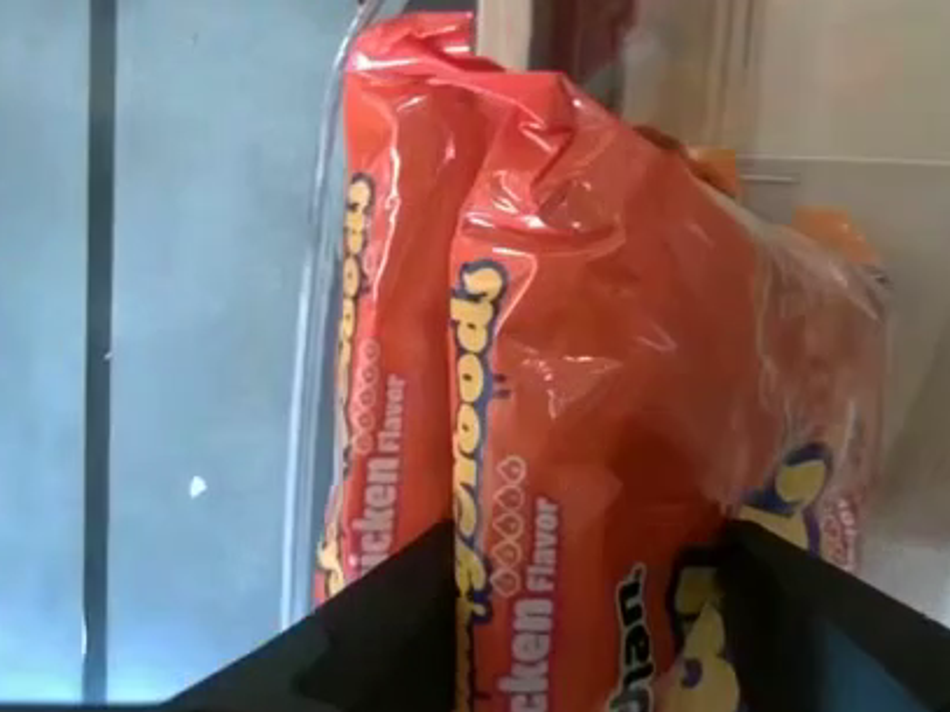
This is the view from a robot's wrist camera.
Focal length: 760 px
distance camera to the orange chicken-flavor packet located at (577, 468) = 79 mm
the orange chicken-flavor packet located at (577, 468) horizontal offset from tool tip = 6 mm left
